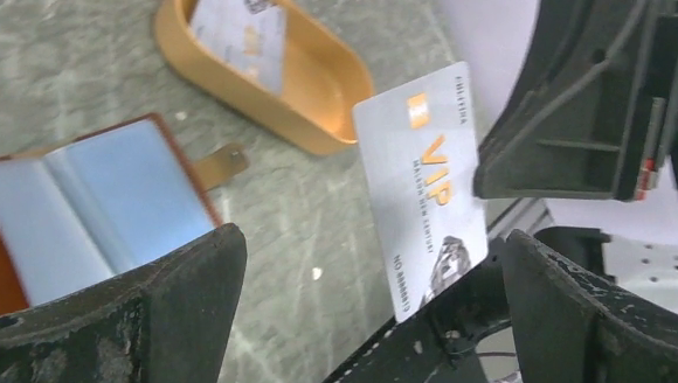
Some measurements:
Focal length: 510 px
Report the depth value at the card at (420, 192).
175 mm
What's the camera depth reading for the orange oval tray at (302, 120)?
398 mm
Check the photo: how much farther is the point at (160, 252) than the point at (372, 129)?
163 mm
What's the 3D distance the orange oval tray at (302, 120) to the card at (420, 192)?
236 mm
